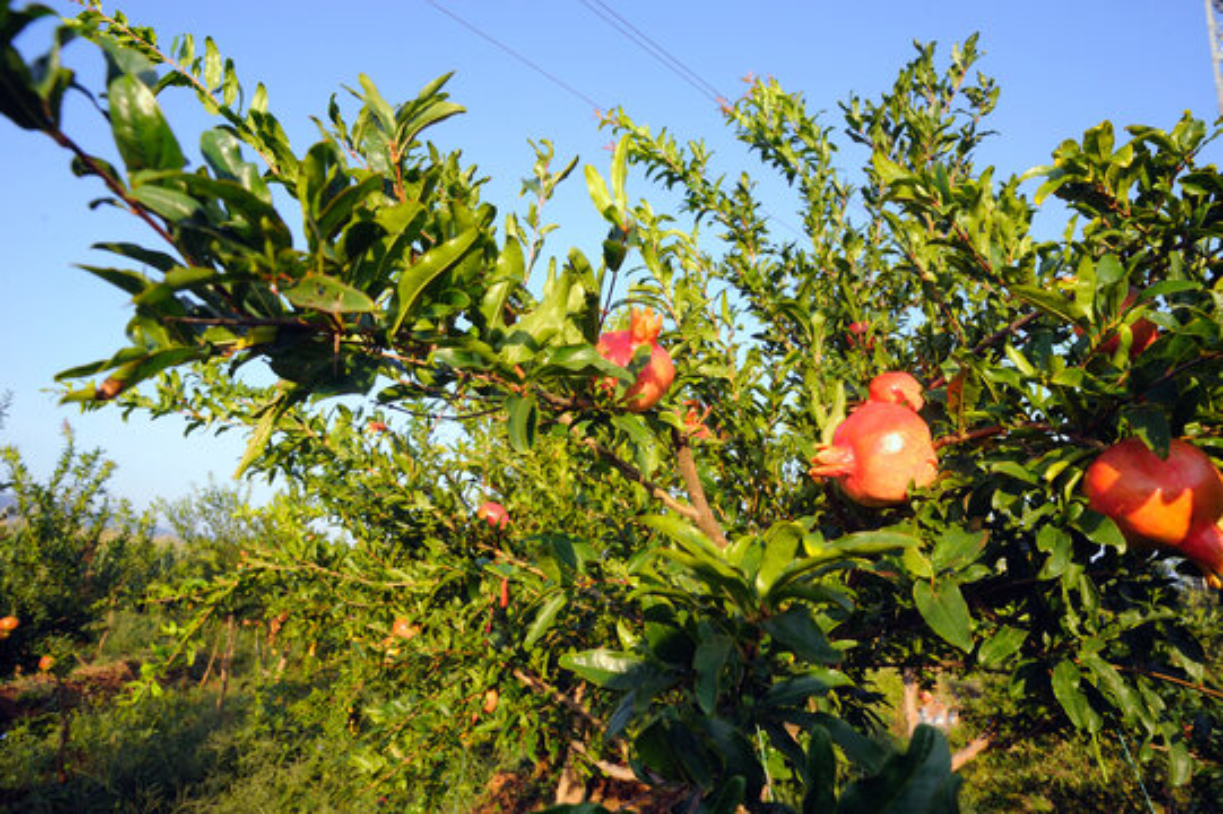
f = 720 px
Query: Camera-to-ripe red pomegranate at (878, 455) range? (Unit: cm)
Result: 53.7 cm
Query: Along the viewing direction, how far away is the green leaf at (430, 272)? (Unit: cm)
Result: 36.0 cm
Query: how far apart the pomegranate at (1163, 500) and the spot at pixel (1111, 478)
(Unit: cm)
Result: 3.2 cm
Query: Distance of the spot at pixel (157, 152) from the lens? (Unit: cm)
Result: 29.0 cm
Query: Distance of the pomegranate at (1163, 500) from the lens? (Unit: cm)
Result: 46.1 cm
Query: distance camera the spot at pixel (288, 344)
(Unit: cm)
Result: 35.3 cm
Query: distance from camera to the spot at pixel (1111, 478)? (Unit: cm)
Result: 46.9 cm
Query: is the camera less than 36 cm away from the spot at pixel (866, 469)
(Y/N)
Result: N
